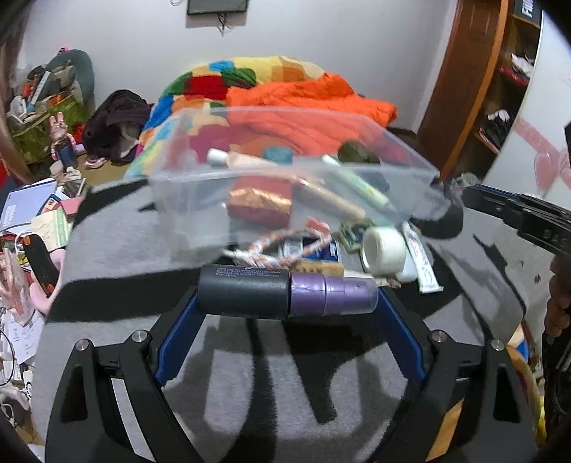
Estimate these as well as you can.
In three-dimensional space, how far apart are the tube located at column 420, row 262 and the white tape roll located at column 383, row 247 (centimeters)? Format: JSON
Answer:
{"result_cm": 5.9}
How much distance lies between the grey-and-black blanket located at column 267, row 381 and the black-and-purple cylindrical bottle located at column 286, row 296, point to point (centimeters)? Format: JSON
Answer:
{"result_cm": 6.4}
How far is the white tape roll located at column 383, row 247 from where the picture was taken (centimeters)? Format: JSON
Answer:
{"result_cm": 16.0}
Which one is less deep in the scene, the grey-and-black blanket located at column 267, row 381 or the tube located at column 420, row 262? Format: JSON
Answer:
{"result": "grey-and-black blanket"}
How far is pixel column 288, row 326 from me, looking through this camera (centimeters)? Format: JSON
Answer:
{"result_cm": 14.5}
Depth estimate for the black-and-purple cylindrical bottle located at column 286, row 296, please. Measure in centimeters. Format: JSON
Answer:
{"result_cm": 10.2}
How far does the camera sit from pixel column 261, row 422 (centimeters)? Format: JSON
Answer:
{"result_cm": 9.6}
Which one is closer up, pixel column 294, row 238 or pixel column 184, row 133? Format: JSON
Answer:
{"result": "pixel column 294, row 238"}
